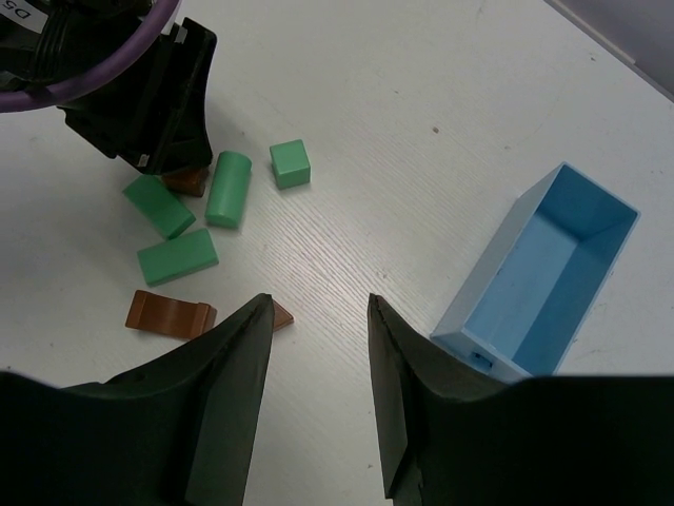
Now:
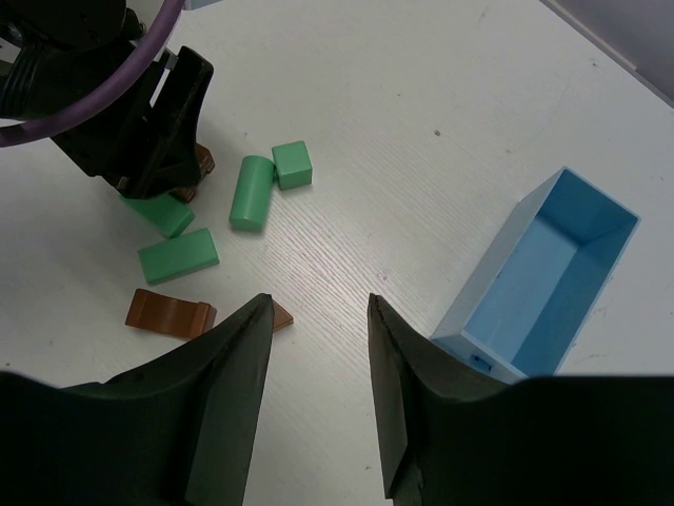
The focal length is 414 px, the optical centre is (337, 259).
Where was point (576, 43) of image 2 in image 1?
[574, 38]
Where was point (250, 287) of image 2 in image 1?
[249, 287]
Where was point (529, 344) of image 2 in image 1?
[530, 340]
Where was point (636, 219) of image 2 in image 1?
[636, 214]
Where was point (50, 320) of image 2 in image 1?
[50, 323]
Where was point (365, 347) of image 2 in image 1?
[366, 345]
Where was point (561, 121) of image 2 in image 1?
[560, 117]
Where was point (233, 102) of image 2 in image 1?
[230, 102]
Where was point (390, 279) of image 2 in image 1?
[390, 277]
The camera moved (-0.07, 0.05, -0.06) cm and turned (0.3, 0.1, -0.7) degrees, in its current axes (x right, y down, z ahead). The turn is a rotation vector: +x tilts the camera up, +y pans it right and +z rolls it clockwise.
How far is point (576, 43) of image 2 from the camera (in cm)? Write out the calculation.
Match in image 1: (574, 38)
Lens distortion: small
Without the rotation = (574, 38) rotated by (-0.3, -0.1, 0.7) degrees = (575, 44)
Parallax in x = 575 - 576 = -1 px, too small to triangulate
Estimated depth ≈ 45.2 cm
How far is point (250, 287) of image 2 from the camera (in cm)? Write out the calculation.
Match in image 1: (249, 287)
Lens distortion: small
Without the rotation = (249, 287) rotated by (-0.3, -0.1, 0.7) degrees = (248, 288)
Parallax in x = 248 - 250 = -2 px, too small to triangulate
Estimated depth ≈ 35.6 cm
